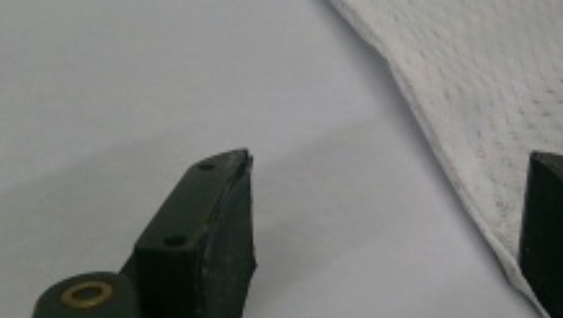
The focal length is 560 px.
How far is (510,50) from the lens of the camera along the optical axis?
17.6 centimetres

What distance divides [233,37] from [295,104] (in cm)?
2.5

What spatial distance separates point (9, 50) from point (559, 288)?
132mm

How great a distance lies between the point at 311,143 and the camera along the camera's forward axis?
0.15m

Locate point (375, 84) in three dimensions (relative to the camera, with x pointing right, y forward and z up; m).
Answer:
(0.027, 0.161, 0.021)

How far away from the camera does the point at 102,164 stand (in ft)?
0.45

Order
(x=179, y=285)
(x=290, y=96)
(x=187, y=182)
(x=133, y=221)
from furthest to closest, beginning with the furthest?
(x=290, y=96)
(x=133, y=221)
(x=187, y=182)
(x=179, y=285)

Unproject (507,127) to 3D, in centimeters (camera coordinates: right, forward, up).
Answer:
(6.7, 16.2, 0.9)

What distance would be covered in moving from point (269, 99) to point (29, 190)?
0.06 meters

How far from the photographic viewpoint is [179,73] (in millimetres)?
149

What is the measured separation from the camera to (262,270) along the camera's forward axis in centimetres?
13.4

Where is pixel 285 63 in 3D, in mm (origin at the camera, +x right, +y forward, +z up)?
(1, 157, 26)

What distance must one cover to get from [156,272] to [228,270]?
0.056ft

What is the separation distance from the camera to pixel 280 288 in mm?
133

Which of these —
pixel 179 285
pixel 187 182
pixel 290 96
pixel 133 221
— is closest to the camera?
pixel 179 285

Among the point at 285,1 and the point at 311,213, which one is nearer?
the point at 311,213

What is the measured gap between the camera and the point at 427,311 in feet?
0.45

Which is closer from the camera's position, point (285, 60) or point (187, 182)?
point (187, 182)

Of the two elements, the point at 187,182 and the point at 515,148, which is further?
the point at 515,148

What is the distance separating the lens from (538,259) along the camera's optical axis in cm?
9.5

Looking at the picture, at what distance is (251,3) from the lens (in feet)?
0.53

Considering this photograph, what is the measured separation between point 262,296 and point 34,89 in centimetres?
7.3
